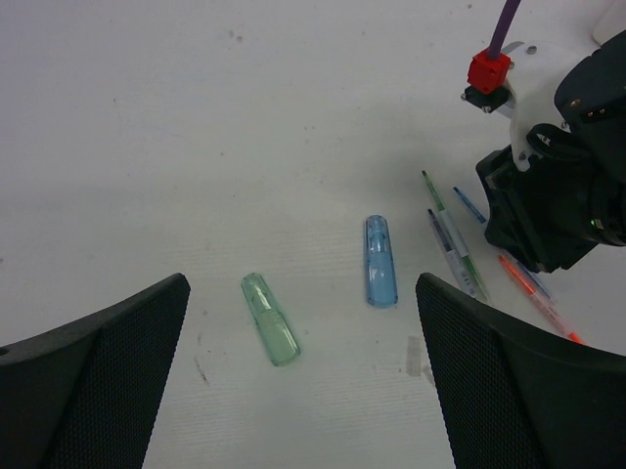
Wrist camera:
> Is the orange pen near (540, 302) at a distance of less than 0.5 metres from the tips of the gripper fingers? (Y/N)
Y.
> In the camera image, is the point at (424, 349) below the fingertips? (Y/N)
Y.
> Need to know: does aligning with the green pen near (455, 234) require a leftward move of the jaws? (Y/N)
N.
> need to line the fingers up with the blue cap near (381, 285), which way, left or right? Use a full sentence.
The blue cap near (381, 285) is positioned to the gripper's right.
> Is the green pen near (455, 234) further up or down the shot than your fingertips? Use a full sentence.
The green pen near (455, 234) is further up in the shot.
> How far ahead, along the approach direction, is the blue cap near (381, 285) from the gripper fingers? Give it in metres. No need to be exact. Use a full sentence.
Along the gripper's pointing direction, the blue cap near (381, 285) lies ahead of the fingertips by 0.11 metres.
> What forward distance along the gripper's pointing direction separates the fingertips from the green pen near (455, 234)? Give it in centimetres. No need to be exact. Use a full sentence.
The approach depth from the fingertips to the green pen near (455, 234) is about 16 centimetres.
